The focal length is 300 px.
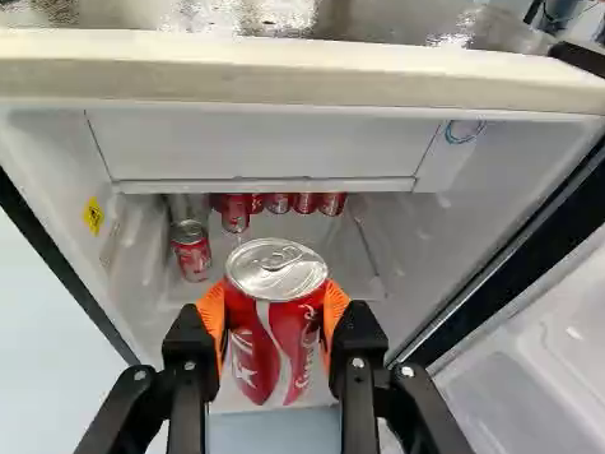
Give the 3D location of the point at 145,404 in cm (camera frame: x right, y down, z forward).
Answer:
(-5.9, 6.7, 10.6)

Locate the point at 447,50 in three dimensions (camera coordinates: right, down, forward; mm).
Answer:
(99, -121, 223)

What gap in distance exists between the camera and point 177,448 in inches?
3.47

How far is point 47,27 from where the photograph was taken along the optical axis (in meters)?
0.169

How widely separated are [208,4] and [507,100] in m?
0.227

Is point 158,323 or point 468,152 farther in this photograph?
point 158,323

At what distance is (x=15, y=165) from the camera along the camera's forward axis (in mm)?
179

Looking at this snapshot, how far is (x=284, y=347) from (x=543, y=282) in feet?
0.781

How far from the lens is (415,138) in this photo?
0.326m

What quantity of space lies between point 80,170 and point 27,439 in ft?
2.540

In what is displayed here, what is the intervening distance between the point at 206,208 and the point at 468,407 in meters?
0.476

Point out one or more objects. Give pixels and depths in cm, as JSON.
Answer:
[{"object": "drink can", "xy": [274, 353], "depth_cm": 17.4}, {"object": "spare can", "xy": [191, 253], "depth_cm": 45.2}, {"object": "fridge", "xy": [41, 183], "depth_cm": 19.8}]

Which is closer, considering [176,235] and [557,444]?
[557,444]

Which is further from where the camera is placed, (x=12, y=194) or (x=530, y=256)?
(x=530, y=256)

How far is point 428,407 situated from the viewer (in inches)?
4.29

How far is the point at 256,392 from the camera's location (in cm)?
18.9

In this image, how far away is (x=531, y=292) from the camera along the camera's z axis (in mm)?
272

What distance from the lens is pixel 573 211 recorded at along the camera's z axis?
261 mm
